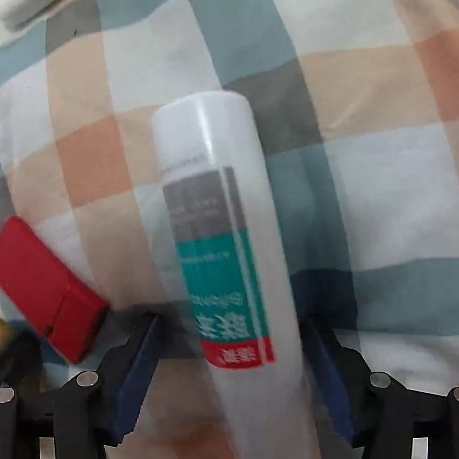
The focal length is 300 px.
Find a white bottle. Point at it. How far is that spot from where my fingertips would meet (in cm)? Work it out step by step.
Where the fingertips would meet: pixel (234, 326), depth ≈ 12.9 cm
White bottle: pixel (206, 140), depth ≈ 7.6 cm
Forward = object depth − fingertip depth = 7.6 − 12.9 = -5.3 cm
Right of the fingertips ≈ -0.8 cm
Down from the fingertips ≈ -6.4 cm
Straight-line distance = √(forward² + right² + down²) = √((-5.3)² + (-0.8)² + (-6.4)²) = 8.3 cm
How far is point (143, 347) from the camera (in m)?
0.09
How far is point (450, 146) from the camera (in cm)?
7.6
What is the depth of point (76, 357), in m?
0.11
